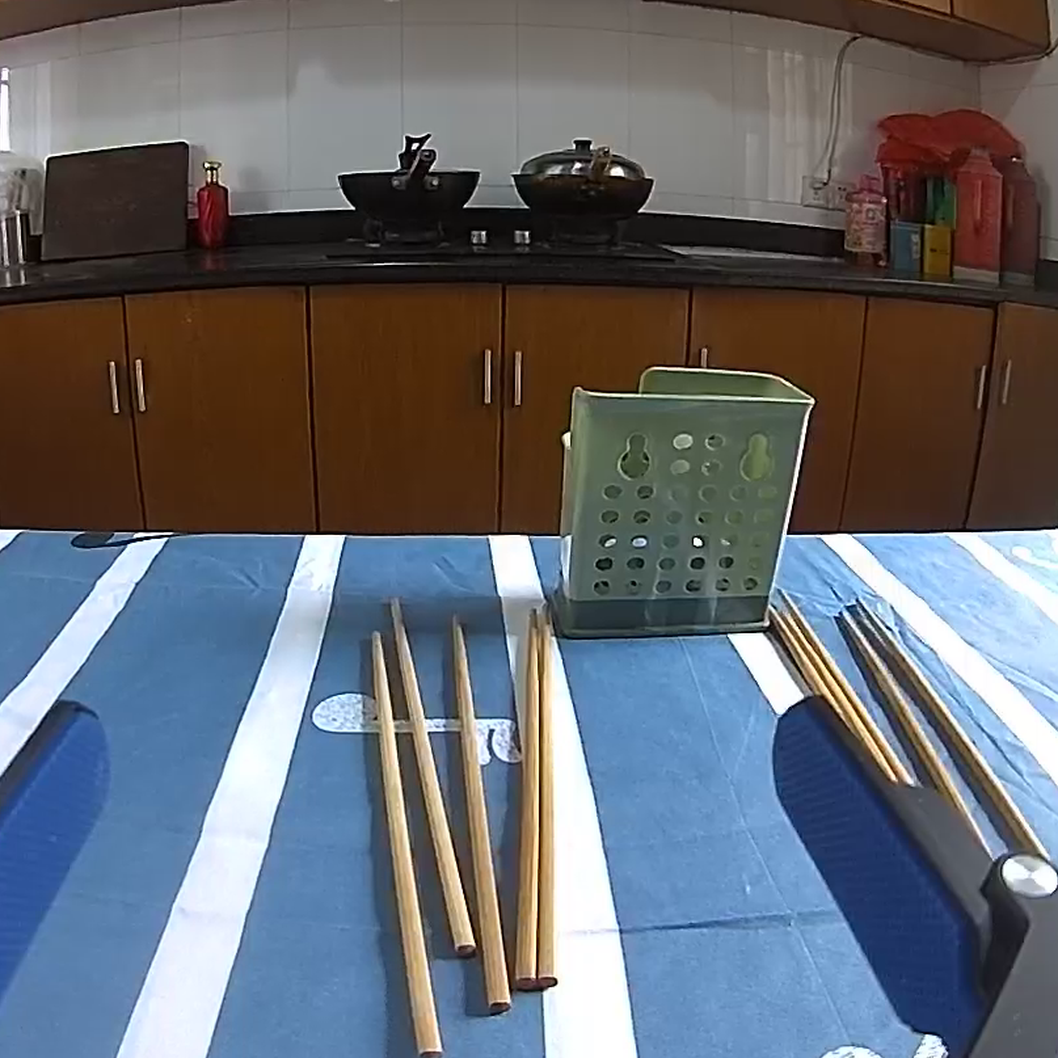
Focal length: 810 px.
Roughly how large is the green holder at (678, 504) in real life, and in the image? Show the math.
Physical span ~ 15.6 cm
Edges: (671, 633), (693, 369)
Apparent span = sqrt((693 - 671)**2 + (633 - 369)**2) = 265 px
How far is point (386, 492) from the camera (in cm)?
165.8
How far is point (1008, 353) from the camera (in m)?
1.560
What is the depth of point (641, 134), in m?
1.952
